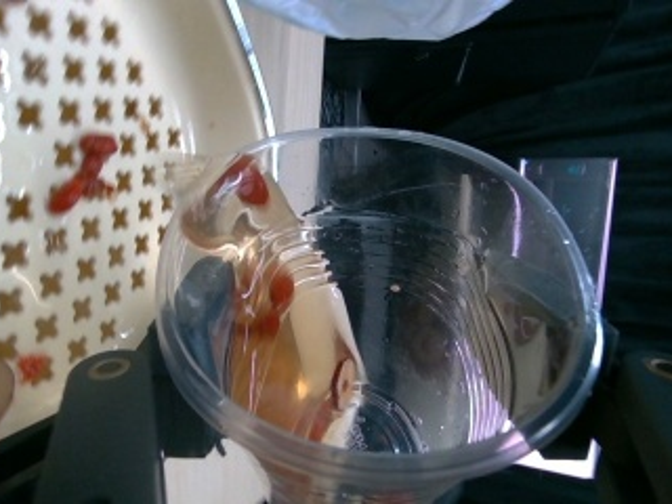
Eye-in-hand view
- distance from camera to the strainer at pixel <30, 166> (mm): 105
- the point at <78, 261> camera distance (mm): 119
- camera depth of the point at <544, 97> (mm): 2100
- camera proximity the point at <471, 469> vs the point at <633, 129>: point at <471, 469>
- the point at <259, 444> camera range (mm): 67
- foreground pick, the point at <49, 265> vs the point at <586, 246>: point at <49, 265>
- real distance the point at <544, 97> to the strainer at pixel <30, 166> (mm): 2340
